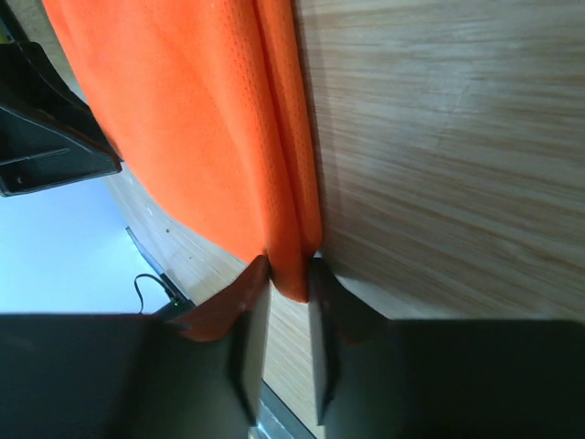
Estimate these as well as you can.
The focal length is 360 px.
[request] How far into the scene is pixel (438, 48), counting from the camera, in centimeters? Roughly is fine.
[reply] 7 centimeters
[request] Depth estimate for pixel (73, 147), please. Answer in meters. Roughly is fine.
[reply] 0.25 meters
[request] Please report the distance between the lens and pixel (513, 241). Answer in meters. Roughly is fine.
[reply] 0.07 meters
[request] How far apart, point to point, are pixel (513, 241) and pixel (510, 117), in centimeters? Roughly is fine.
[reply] 3 centimeters
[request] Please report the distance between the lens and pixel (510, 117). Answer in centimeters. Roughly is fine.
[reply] 6 centimeters
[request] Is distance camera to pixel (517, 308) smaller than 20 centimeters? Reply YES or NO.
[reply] YES
